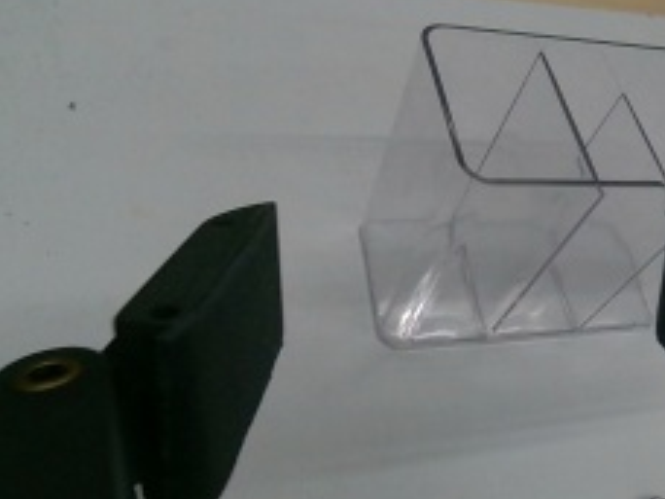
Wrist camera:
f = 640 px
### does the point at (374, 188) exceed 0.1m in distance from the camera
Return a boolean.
true

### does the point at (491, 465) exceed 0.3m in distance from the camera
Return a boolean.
false

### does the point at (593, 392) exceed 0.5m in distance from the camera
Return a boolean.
false

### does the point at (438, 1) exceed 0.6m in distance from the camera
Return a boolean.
false

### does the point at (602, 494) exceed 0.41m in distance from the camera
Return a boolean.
false

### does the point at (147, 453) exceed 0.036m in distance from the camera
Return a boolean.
true

